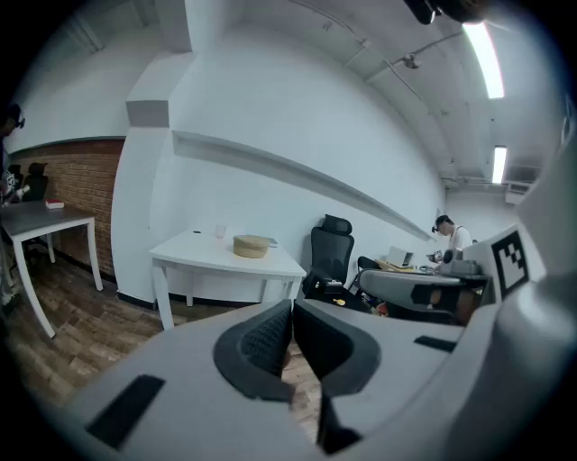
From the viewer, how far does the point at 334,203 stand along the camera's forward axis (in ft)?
4.666

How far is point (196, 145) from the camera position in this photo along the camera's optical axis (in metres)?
0.886

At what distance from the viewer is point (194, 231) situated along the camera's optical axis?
3.098 feet

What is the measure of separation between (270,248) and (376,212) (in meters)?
1.538

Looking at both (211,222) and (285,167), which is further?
(285,167)

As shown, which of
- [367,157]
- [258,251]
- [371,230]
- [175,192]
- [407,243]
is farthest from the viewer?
[407,243]

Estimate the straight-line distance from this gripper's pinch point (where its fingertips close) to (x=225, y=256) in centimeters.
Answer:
68.6

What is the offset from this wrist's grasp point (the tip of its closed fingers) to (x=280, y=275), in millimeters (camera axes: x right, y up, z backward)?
(-57, -191, -586)

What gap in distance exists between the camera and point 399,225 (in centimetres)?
196.8

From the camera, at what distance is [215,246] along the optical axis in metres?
0.790

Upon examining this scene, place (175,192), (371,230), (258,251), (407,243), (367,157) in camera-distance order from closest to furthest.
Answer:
(258,251), (175,192), (367,157), (371,230), (407,243)

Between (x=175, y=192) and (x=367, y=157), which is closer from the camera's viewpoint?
(x=175, y=192)

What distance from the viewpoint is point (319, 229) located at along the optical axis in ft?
4.217

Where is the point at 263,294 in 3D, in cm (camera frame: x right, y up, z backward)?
(-26.5, -65.4, -127.3)

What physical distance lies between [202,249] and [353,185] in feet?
4.633

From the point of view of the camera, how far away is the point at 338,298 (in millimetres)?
1146

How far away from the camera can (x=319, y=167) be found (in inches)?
44.20

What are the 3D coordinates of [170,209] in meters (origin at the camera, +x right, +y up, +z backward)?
(-0.991, 0.171, -0.911)

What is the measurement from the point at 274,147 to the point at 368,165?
105.6 cm

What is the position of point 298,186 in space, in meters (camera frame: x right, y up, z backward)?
(0.083, 0.410, -1.254)

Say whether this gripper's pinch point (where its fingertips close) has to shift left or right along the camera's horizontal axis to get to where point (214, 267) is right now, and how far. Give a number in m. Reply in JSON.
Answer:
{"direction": "left", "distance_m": 0.355}

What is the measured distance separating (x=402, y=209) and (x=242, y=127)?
2.260 meters

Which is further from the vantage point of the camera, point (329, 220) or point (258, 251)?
point (329, 220)

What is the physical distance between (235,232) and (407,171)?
2.505 m

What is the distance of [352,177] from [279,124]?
0.856 metres

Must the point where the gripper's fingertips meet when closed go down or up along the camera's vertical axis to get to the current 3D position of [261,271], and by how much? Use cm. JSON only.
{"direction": "down", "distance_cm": 15.2}

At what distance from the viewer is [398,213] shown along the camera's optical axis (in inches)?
65.96
